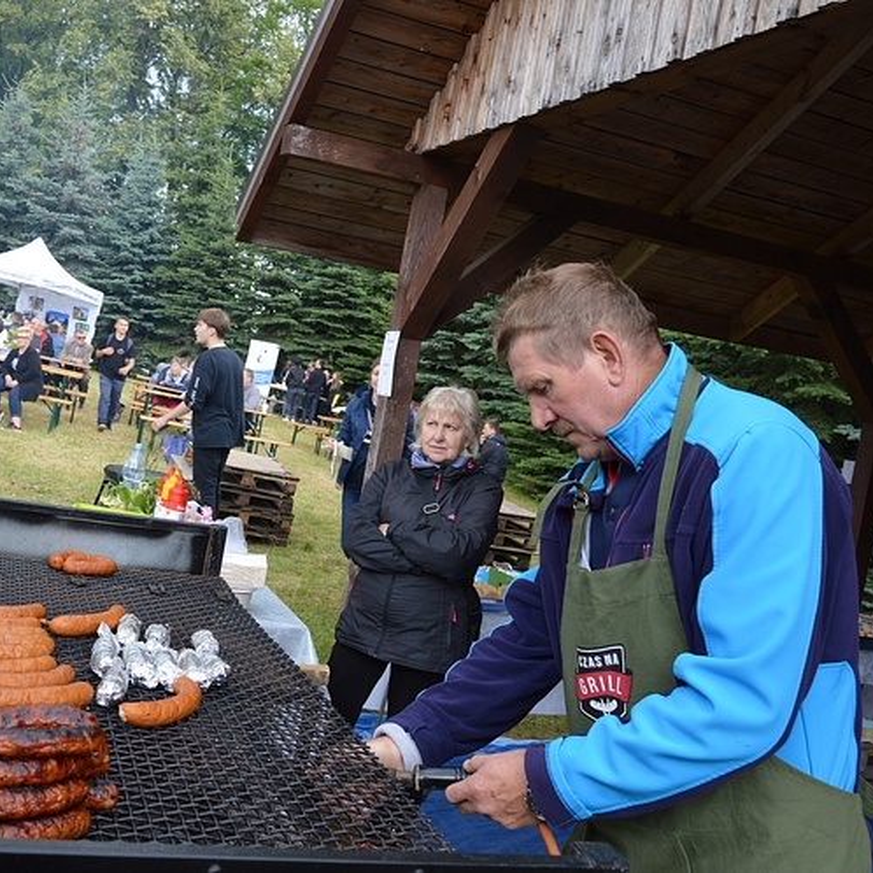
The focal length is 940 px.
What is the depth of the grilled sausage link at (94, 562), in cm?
352.3
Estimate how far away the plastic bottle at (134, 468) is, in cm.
564.8
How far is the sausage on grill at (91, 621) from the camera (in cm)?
294.1
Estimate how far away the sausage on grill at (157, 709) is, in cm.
240.0
